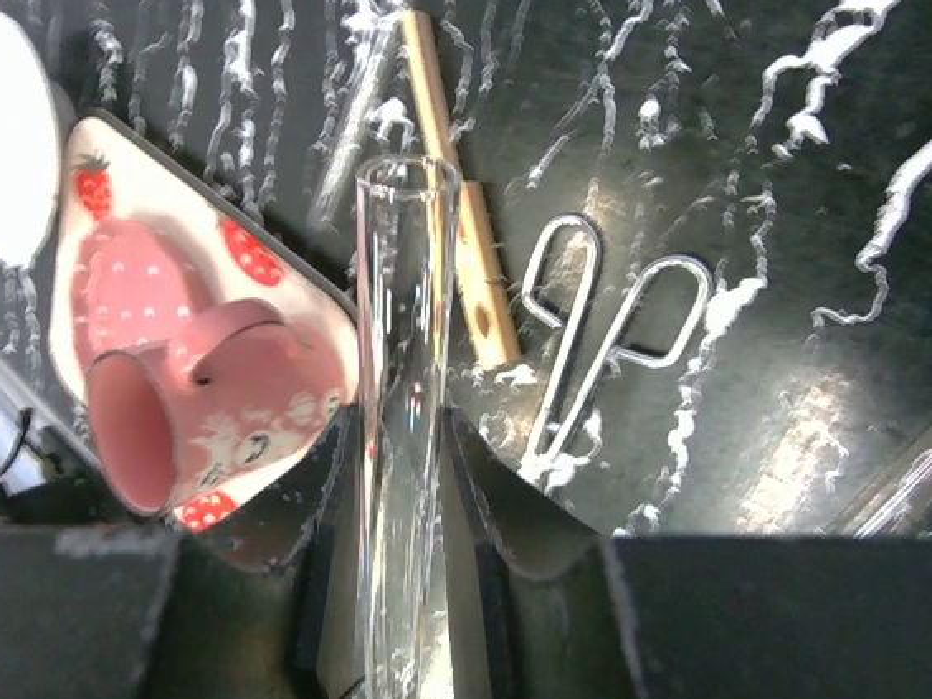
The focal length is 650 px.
Should the camera pan right to bring the pink cup to the centre of the shot? no
Suppose the pink cup gets bumped leftward in the photo. Does that move it toward the centre? no
